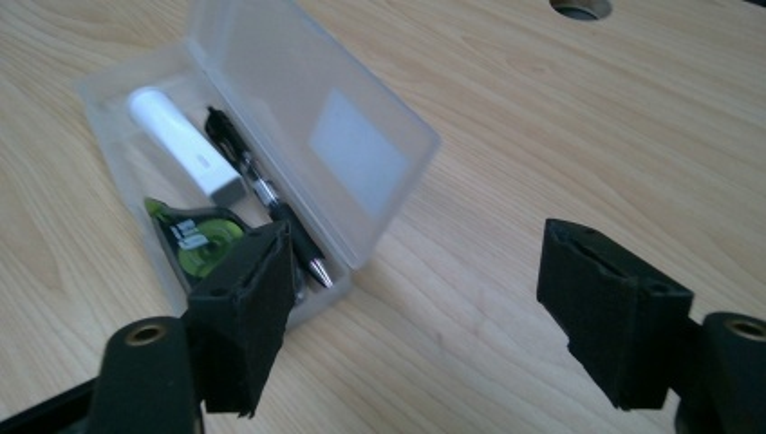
Prompt: If I poke the right side of the white glue-stick tube, as seen in the image, does it move closer to the lid?
Response: No

Prompt: A person faces the camera. To push the lid toward the white glue-stick tube, which way should they slide it, their right or left?
Response: Right

